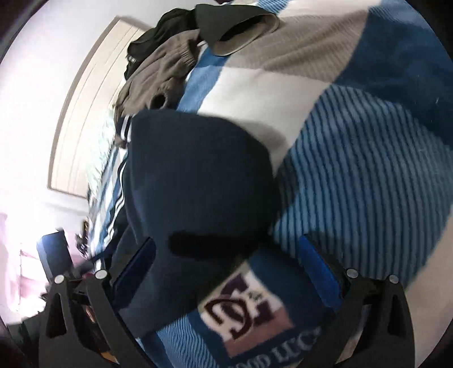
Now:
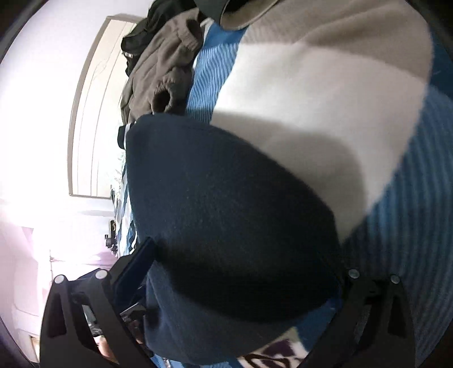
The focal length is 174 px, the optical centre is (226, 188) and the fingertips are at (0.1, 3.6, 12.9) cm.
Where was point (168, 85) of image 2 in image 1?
[165, 91]
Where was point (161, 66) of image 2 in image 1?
[161, 75]
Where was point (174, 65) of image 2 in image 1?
[172, 76]
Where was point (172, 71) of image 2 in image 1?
[169, 80]
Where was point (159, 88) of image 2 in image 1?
[158, 92]
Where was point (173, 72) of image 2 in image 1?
[170, 81]
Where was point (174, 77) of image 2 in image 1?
[171, 85]
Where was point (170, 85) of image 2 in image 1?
[167, 91]
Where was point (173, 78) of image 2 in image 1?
[169, 86]
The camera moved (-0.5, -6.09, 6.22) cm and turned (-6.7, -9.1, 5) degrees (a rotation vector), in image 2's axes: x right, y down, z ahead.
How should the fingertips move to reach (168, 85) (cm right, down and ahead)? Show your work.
In image 1: (165, 91)
Lens distortion: too large to triangulate
Depth ≈ 21.4 cm
Right of the camera ≈ -8.6 cm
Down from the camera ≈ -15.2 cm
From the fingertips = (right, down, depth) - fingertips = (-8.6, -15.2, 21.4) - (0.1, 3.6, 12.9) = (-8.7, -18.8, 8.5) cm
Is that point where the fingertips would close? no
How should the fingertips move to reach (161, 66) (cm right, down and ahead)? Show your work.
In image 1: (161, 75)
Lens distortion: too large to triangulate
Depth ≈ 21.1 cm
Right of the camera ≈ -10.3 cm
Down from the camera ≈ -19.2 cm
From the fingertips = (right, down, depth) - fingertips = (-10.3, -19.2, 21.1) - (0.1, 3.6, 12.9) = (-10.4, -22.8, 8.2) cm
Is that point where the fingertips would close? no
